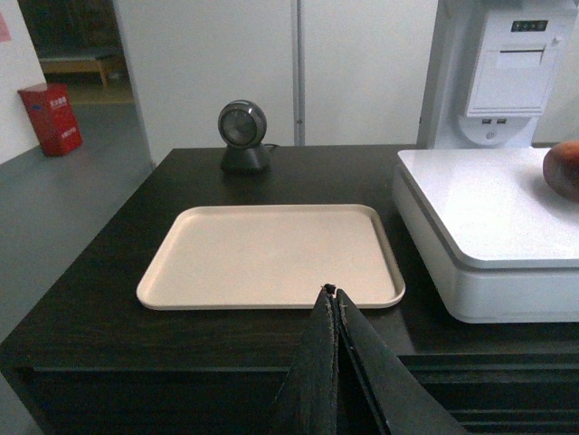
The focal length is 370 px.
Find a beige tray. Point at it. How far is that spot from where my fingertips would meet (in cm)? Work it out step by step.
Where the fingertips would meet: pixel (329, 308), depth ≈ 10.0 cm
Beige tray: pixel (236, 257), depth ≈ 47.4 cm
Forward = object depth − fingertip depth = 47.4 − 10.0 = 37.4 cm
Right of the fingertips ≈ -8.9 cm
Down from the fingertips ≈ 1.9 cm
Total distance = √(forward² + right² + down²) = √(37.4² + (-8.9)² + 1.9²) = 38.5 cm
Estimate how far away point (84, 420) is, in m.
0.382
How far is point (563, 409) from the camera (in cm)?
35.0
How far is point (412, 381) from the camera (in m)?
0.069
